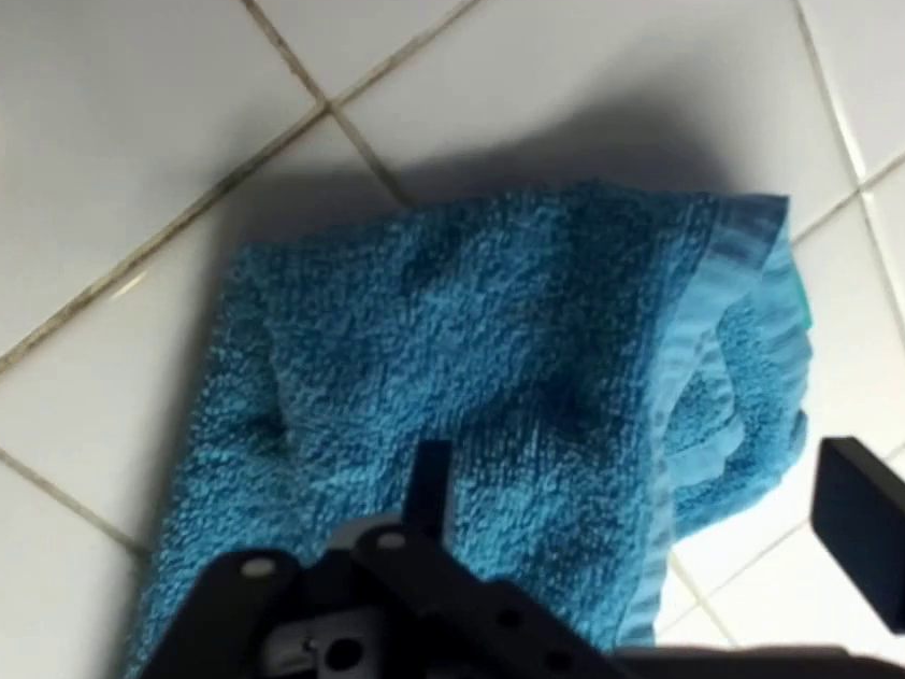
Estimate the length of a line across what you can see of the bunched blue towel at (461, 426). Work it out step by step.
True span ≈ 17.7 cm
Endpoints: (185, 446), (802, 402)
Span in pixels = √((802 − 185)² + (446 − 402)²) = 619 px
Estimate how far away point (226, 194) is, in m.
0.174
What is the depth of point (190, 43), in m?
0.159
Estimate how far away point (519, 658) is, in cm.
8.7
